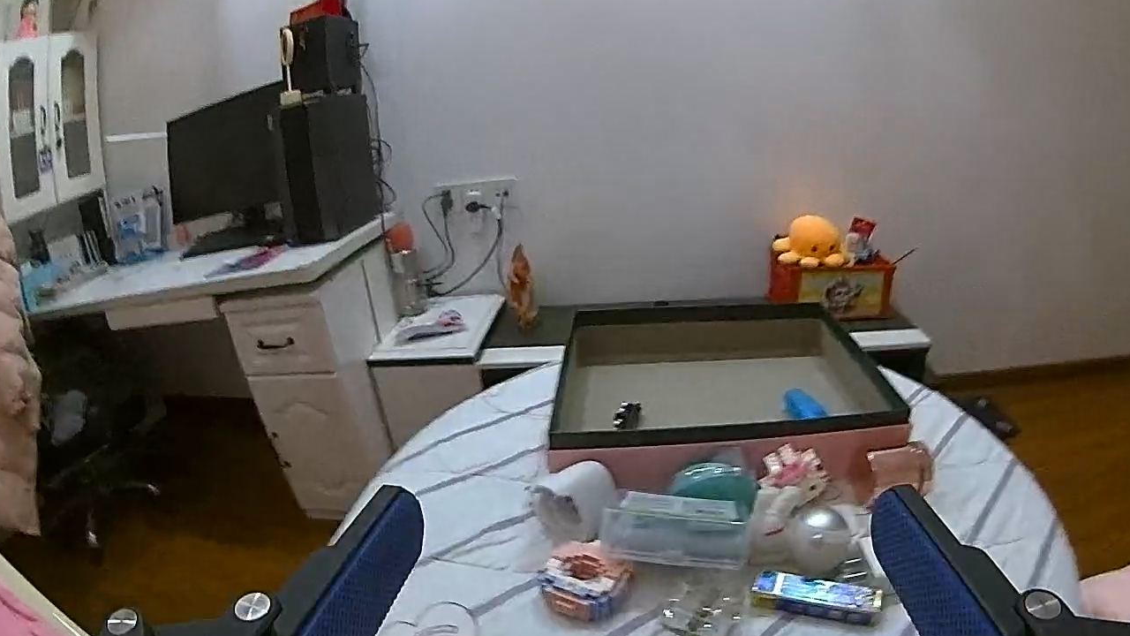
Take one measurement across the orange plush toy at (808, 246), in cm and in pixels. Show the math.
Real span ≈ 14.2 cm
Opposite edges: (807, 214), (809, 267)
Apparent span = √((809 − 807)² + (267 − 214)²) = 53 px
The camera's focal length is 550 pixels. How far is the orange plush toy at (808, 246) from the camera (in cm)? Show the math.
Depth = focal length × real span ÷ apparent span = 550 × 14.2 ÷ 53 = 147.4 cm
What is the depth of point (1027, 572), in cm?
27.5
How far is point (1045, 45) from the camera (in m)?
1.298
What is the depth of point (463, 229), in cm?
150.7
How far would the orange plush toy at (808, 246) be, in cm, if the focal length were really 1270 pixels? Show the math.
Depth = focal length × real span ÷ apparent span = 1270 × 14.2 ÷ 53 = 340.3 cm
